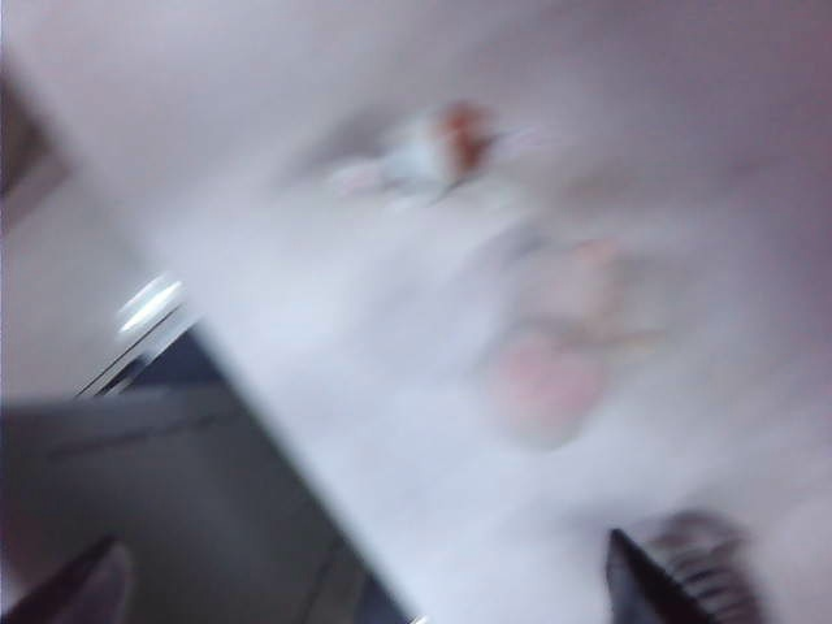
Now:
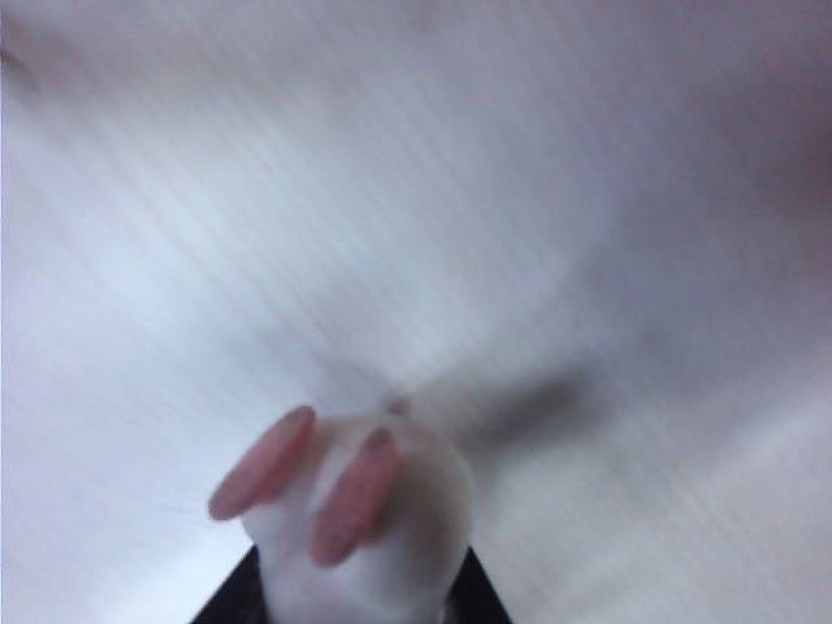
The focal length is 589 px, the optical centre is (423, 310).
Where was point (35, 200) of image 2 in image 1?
[495, 257]
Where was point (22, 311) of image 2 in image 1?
[472, 321]
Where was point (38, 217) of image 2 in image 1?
[495, 266]
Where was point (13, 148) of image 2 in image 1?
[489, 228]
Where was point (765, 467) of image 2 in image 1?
out of view
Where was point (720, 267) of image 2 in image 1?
out of view
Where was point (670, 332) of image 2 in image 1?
out of view
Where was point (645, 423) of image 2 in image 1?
out of view
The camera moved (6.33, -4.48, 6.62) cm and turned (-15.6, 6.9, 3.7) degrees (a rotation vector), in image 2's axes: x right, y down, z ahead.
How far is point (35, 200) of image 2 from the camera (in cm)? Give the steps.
In image 1: (495, 257)
Lens distortion: small
Without the rotation = (495, 257) rotated by (15.6, -6.9, -3.7) degrees = (416, 85)
Shift in x = 416 - 35 = 381 px
Pixels from centre = 416 - 423 = -7 px
Depth = (focal length * move right - pixels from centre * move ahead) / shift = (589 * 6.33 - (-7) * 6.62) / 381 = (3728.37 - (-46.34)) / 381 = 3774.71 / 381 = 9.9 cm
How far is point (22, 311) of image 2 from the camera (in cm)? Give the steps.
In image 1: (472, 321)
Lens distortion: small
Without the rotation = (472, 321) rotated by (15.6, -6.9, -3.7) degrees = (396, 156)
Shift in x = 396 - 22 = 374 px
Pixels from centre = 396 - 423 = -27 px
Depth = (focal length * move right - pixels from centre * move ahead) / shift = (589 * 6.33 - (-27) * 6.62) / 374 = (3728.37 - (-178.74)) / 374 = 3907.11 / 374 = 10.4 cm
